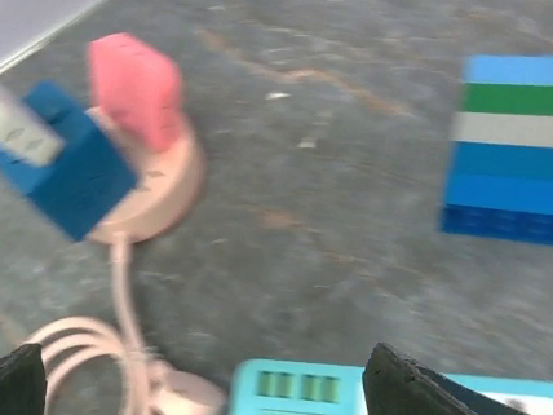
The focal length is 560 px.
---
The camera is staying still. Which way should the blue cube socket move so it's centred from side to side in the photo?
right

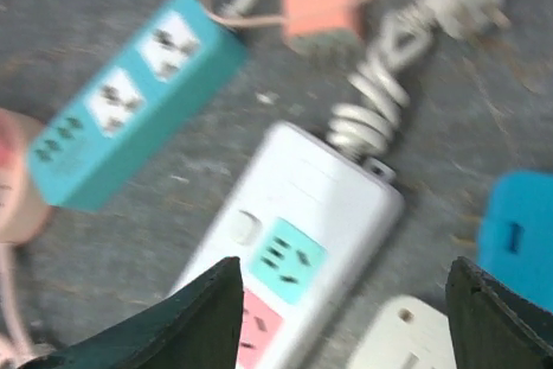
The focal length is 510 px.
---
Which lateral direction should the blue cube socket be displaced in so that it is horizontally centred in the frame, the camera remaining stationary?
right

